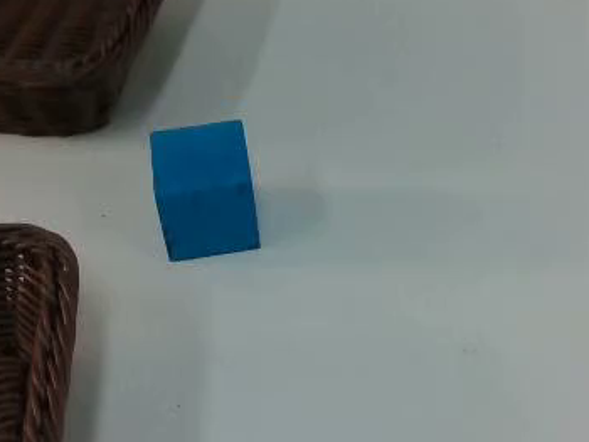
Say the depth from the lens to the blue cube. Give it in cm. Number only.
50.1
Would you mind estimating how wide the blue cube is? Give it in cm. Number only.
4.8
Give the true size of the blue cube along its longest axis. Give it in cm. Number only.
6.7
